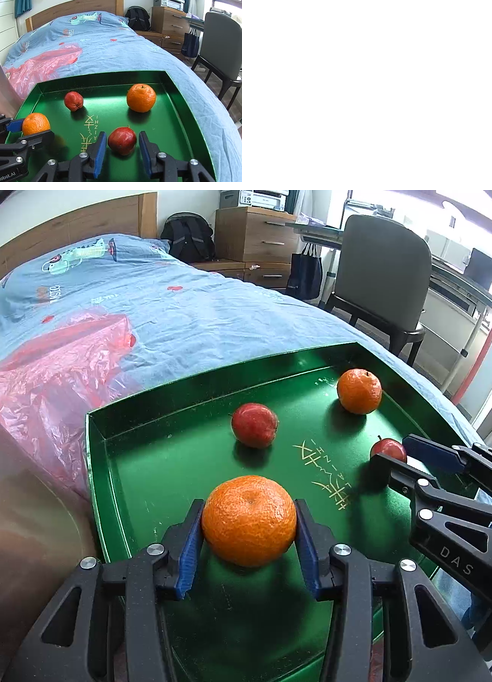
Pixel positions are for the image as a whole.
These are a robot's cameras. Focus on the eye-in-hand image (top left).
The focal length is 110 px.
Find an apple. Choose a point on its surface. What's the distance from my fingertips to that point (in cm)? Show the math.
Where the fingertips would meet: pixel (123, 135), depth: about 12.9 cm
Apple: pixel (122, 140), depth: about 11.3 cm
Forward = object depth - fingertip depth = 11.3 - 12.9 = -1.6 cm
Right of the fingertips: about -0.1 cm
Down from the fingertips: about 0.1 cm
Straight-line distance = sqrt(forward^2 + right^2 + down^2) = sqrt((-1.6)^2 + (-0.1)^2 + 0.1^2) = 1.6 cm
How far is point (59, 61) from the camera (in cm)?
27.3
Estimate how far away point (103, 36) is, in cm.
59.7
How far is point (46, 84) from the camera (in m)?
0.21
